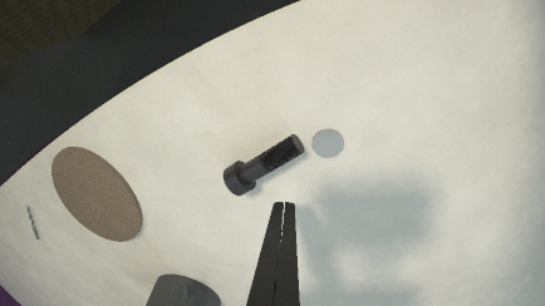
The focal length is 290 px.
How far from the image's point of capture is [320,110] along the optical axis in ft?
0.495

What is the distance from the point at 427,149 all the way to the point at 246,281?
0.182m

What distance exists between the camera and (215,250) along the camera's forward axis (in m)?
0.221

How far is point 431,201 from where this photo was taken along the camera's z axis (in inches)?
6.78

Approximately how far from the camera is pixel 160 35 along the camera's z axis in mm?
998

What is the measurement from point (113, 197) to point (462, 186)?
9.91 inches

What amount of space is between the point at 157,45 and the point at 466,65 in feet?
3.647

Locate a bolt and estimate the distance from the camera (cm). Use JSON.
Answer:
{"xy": [261, 166], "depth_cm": 15.6}

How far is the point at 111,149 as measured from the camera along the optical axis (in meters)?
0.184

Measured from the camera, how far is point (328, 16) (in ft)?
0.413

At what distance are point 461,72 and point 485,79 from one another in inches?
0.68

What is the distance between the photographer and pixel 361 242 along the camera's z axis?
198 millimetres

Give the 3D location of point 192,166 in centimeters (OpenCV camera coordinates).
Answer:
(-5.1, 0.9, 18.1)

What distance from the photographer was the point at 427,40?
0.123m

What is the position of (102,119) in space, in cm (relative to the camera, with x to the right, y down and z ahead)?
(-11.5, -2.1, 17.3)

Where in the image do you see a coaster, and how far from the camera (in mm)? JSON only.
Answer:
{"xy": [96, 195], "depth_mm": 205}

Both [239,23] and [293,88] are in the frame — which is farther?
[239,23]

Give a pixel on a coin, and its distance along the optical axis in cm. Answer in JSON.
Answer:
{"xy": [328, 143], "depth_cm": 15.8}
